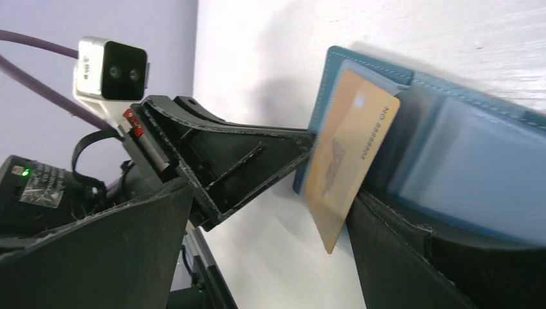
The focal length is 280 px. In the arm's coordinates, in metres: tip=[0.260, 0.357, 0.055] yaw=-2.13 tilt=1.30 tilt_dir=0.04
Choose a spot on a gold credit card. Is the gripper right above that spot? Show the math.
Gold credit card: at (360, 115)
Where the gripper would land: (314, 185)
Error right in the picture ≈ 0.041 m
Error up in the picture ≈ 0.035 m
Picture right, in the arm's axes = (cos(yaw), sin(yaw)) = (cos(-2.13), sin(-2.13)) = (-0.531, -0.848)
Picture up, in the arm's axes = (-sin(yaw), cos(yaw)) = (0.848, -0.531)
Move = error right · picture right + error up · picture up = 0.041 · (-0.531, -0.848) + 0.035 · (0.848, -0.531) = (0.008, -0.053) m
Goal = tip + move = (0.260, 0.357) + (0.008, -0.053) = (0.268, 0.304) m
Length of the move = √(0.008² + (-0.053)²) = 0.054 m
Lined up (within 0.02 m)? 0.054 ≥ 0.02, so no
